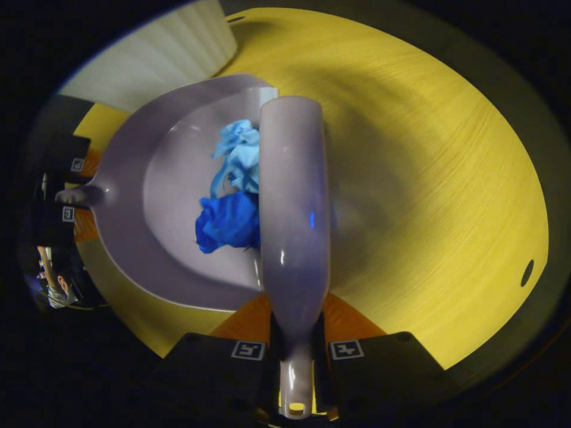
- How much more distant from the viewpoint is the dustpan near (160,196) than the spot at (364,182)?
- 24 mm.
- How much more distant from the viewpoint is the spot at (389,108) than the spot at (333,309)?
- 24 mm.
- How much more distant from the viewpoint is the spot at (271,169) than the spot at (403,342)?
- 45 mm.
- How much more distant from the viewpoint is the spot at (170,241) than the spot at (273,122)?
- 61 mm.
